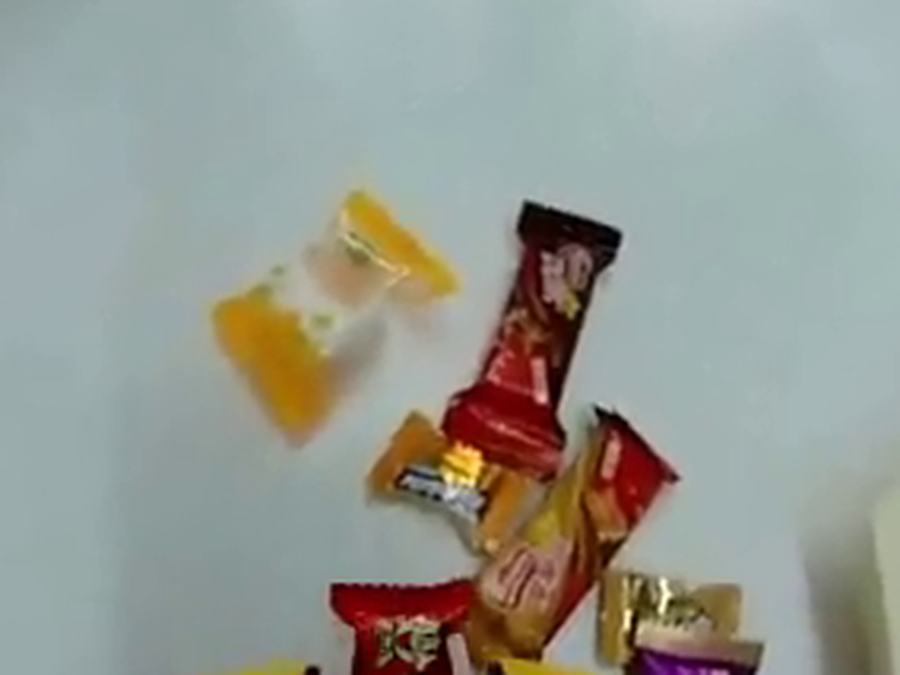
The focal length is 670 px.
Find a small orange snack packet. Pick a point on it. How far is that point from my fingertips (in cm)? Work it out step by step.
Where the fingertips would meet: pixel (461, 626), depth ≈ 12.8 cm
Small orange snack packet: pixel (305, 331), depth ≈ 20.2 cm
Forward = object depth - fingertip depth = 20.2 - 12.8 = 7.4 cm
Right of the fingertips ≈ -4.2 cm
Down from the fingertips ≈ -6.2 cm
Distance = √(forward² + right² + down²) = √(7.4² + (-4.2)² + (-6.2)²) = 10.5 cm
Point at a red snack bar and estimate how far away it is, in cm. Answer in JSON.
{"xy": [502, 416], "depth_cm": 19.6}
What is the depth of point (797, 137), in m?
0.282
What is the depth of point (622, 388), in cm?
21.0
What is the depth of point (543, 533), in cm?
17.3
